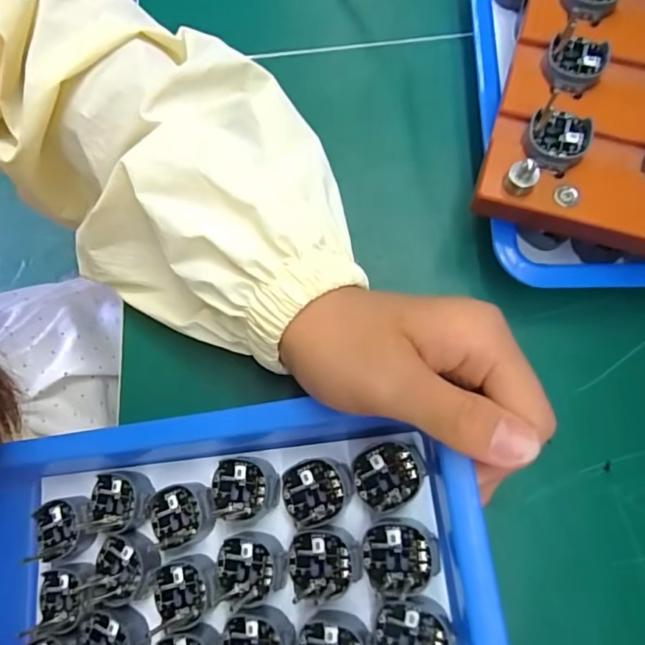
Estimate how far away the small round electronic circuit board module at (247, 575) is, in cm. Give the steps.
Edge pixels: (251, 531), (251, 604)
Actual span ≈ 2.9 cm
Span in pixels = 604 - 531 = 73 px
Focal length ≈ 500 px
Distance = focal length × actual span / span in pixels = 500 × 2.9 / 73 = 19.9 cm
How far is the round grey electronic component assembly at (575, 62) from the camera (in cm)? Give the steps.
Edge pixels: (542, 61), (608, 61)
Actual span ≈ 2.9 cm
Span in pixels = 608 - 542 = 66 px
Distance = focal length × actual span / span in pixels = 500 × 2.9 / 66 = 22.0 cm
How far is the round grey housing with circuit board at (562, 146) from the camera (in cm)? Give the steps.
Edge pixels: (527, 127), (587, 151)
Actual span ≈ 2.7 cm
Span in pixels = √((587 - 527)² + (151 - 127)²) = 65 px
Distance = focal length × actual span / span in pixels = 500 × 2.7 / 65 = 20.8 cm
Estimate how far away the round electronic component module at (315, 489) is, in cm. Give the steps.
Edge pixels: (314, 459), (314, 526)
Actual span ≈ 2.7 cm
Span in pixels = 526 - 459 = 67 px
Distance = focal length × actual span / span in pixels = 500 × 2.7 / 67 = 20.1 cm
